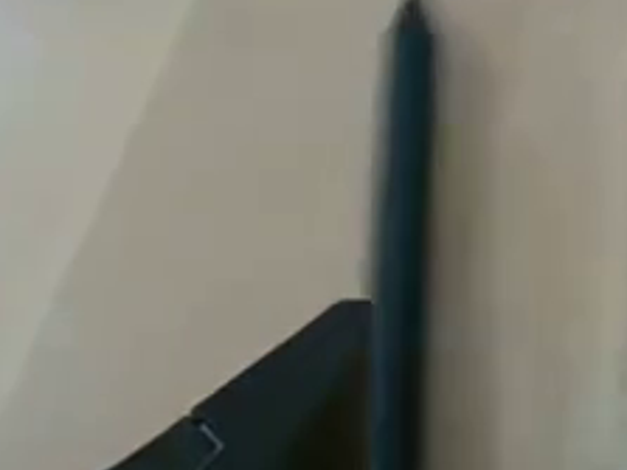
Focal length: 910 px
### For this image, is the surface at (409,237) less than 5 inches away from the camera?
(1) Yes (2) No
2

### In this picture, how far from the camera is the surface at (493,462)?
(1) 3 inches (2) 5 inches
2

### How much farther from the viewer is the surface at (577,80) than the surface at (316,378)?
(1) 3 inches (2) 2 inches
1

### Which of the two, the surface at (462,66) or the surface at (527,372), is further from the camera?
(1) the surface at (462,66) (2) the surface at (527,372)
1

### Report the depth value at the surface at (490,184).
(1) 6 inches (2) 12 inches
1

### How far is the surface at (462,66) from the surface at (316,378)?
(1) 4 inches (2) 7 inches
1

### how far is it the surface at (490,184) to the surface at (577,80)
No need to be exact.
1 inch

